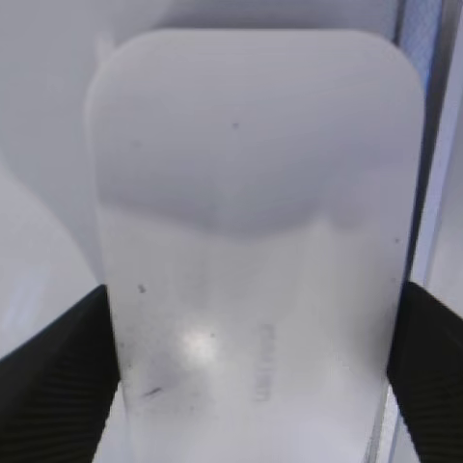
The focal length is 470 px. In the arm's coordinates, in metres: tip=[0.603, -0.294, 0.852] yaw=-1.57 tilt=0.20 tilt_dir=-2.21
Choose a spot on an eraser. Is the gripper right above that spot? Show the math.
Eraser: pixel (252, 193)
Going straight down, the gripper lands at: (254, 313)
Error right in the picture ~ -0.002 m
Error up in the picture ~ 0.039 m
Picture right, in the arm's axes = (cos(yaw), sin(yaw)) = (cos(-1.57), sin(-1.57)) = (0.001, -1.000)
Picture up, in the arm's axes = (-sin(yaw), cos(yaw)) = (1.000, 0.001)
Move = error right * picture right + error up * picture up = -0.002 * (0.001, -1.000) + 0.039 * (1.000, 0.001) = (0.039, 0.002) m
Goal = tip + move = (0.603, -0.294) + (0.039, 0.002) = (0.642, -0.292) m
Length of the move = sqrt(0.039**2 + 0.002**2) = 0.039 m
Lined up (within 0.02 m)? 0.039 >= 0.02, so no
